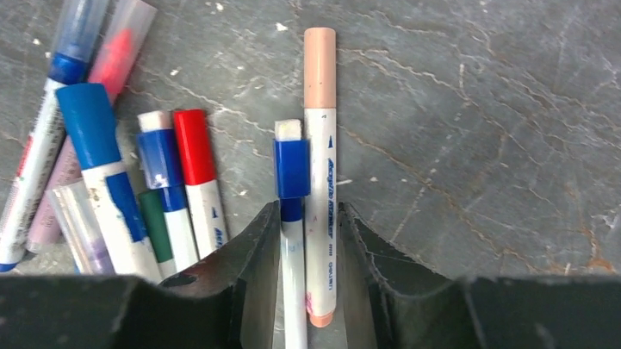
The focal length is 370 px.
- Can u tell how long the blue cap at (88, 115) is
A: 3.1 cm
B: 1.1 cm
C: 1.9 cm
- A
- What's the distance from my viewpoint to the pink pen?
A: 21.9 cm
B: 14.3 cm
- B
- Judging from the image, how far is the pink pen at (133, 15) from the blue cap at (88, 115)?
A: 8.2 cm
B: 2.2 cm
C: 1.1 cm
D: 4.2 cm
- D
